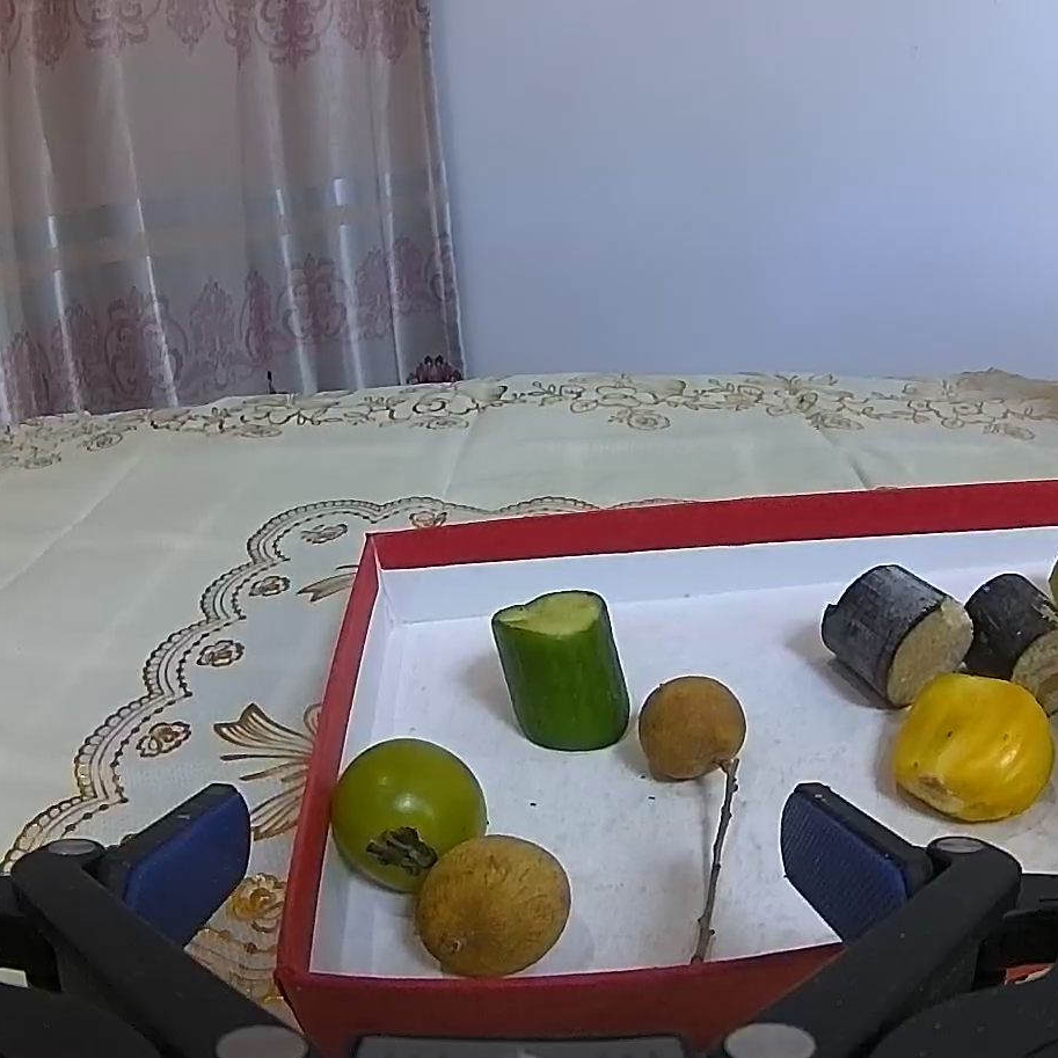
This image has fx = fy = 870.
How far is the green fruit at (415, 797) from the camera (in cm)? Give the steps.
True size ≈ 3.4 cm
Edges: (345, 858), (459, 759)
Size in pixels = √((459 − 345)² + (858 − 759)²) = 151 px
Distance from the camera = focal length × true size / size in pixels = 870 × 3.4 / 151 = 19.6 cm
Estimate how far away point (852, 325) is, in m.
1.093
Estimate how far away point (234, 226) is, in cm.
95.3
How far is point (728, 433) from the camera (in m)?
0.476
